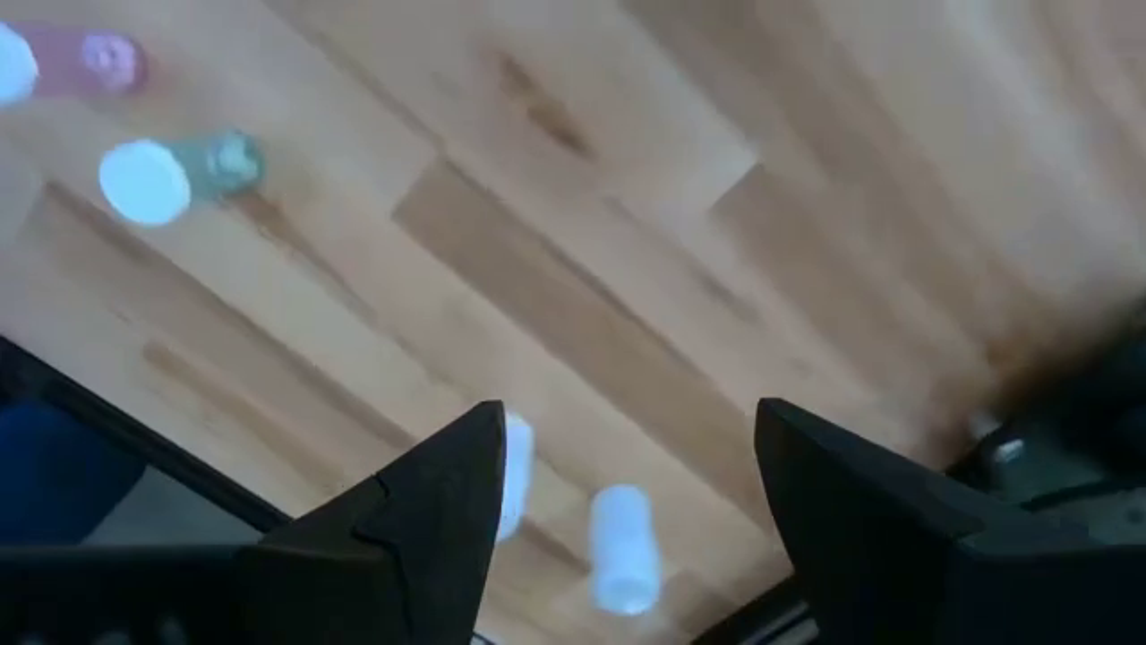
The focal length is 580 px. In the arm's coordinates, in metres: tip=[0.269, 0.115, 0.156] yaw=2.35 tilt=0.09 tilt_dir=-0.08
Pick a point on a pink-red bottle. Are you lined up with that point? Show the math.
Pink-red bottle: pixel (61, 61)
Where the gripper would land: (633, 216)
Offset right in the image ≈ -0.203 m
Offset up in the image ≈ 0.063 m
Image right, in the arm's axes = (cos(yaw), sin(yaw)) = (cos(2.35), sin(2.35)) = (-0.703, 0.711)
Image up, in the arm's axes = (-sin(yaw), cos(yaw)) = (-0.711, -0.703)
Move = offset right × image right + offset up × image up = -0.203 × (-0.703, 0.711) + 0.063 × (-0.711, -0.703) = (0.098, -0.189) m
New position = tip + move = (0.269, 0.115) + (0.098, -0.189) = (0.367, -0.074) m
Length of the move = √(0.098² + (-0.189)²) = 0.213 m
Lined up (within 0.02 m)? 0.213 ≥ 0.02, so no
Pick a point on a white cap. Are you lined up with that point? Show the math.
White cap: pixel (145, 181)
Where the gripper would land: (633, 216)
Offset right in the image ≈ -0.167 m
Offset up in the image ≈ 0.026 m
Image right, in the arm's axes = (cos(yaw), sin(yaw)) = (cos(2.35), sin(2.35)) = (-0.703, 0.711)
Image up, in the arm's axes = (-sin(yaw), cos(yaw)) = (-0.711, -0.703)
Move = offset right × image right + offset up × image up = -0.167 × (-0.703, 0.711) + 0.026 × (-0.711, -0.703) = (0.099, -0.137) m
New position = tip + move = (0.269, 0.115) + (0.099, -0.137) = (0.368, -0.022) m
Length of the move = √(0.099² + (-0.137)²) = 0.169 m
Lined up (within 0.02 m)? 0.169 ≥ 0.02, so no
